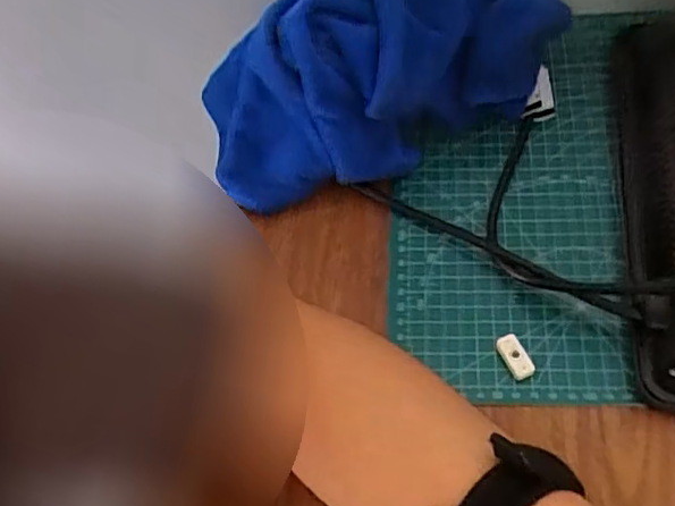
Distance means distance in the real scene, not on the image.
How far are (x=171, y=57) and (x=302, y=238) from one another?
0.49 m

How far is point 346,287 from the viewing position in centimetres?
42.0

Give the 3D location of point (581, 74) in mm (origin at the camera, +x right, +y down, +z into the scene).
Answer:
(175, -128, 482)

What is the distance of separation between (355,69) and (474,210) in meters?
0.12

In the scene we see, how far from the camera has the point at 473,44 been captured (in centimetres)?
44.0

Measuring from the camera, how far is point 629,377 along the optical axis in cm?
36.1

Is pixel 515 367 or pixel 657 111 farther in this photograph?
pixel 657 111

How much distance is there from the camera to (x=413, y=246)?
424mm

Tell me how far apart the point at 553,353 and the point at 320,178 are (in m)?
0.18

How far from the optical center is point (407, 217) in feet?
1.43

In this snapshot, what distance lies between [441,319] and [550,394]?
75 mm

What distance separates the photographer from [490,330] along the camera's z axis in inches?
15.33

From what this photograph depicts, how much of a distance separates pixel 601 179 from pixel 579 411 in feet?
0.52

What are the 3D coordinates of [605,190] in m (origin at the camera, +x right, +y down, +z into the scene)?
(0.172, -0.040, 0.427)

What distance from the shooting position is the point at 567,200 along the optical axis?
1.409ft

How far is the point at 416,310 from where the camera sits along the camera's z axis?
40.4 cm

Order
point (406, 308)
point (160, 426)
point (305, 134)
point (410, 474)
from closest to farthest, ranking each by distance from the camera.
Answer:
point (410, 474) < point (160, 426) < point (406, 308) < point (305, 134)

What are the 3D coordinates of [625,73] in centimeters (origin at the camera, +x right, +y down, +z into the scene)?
(20.1, -12.6, 46.9)

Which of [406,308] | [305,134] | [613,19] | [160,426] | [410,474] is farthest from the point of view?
[613,19]

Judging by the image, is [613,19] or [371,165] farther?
[613,19]

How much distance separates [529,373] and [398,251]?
0.11 meters

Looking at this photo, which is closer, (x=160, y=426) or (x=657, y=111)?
(x=160, y=426)

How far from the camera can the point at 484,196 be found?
439 mm
